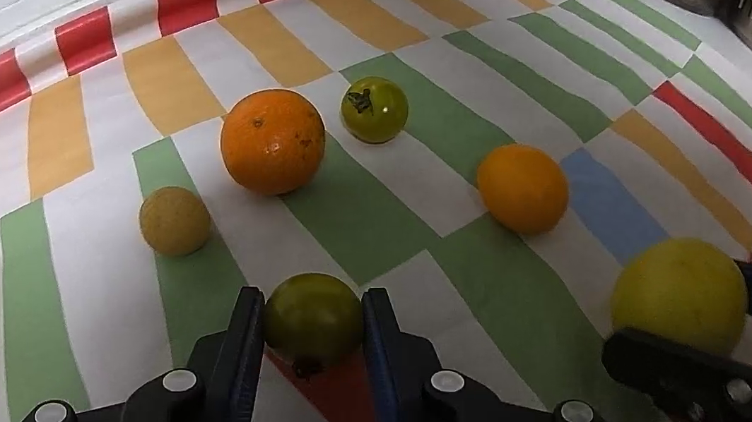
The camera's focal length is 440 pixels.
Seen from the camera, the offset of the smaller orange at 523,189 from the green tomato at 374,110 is 1.9 in to the right, 1.3 in down and 1.5 in back.
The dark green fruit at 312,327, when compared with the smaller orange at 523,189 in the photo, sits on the left.
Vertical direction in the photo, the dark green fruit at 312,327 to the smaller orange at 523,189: up.
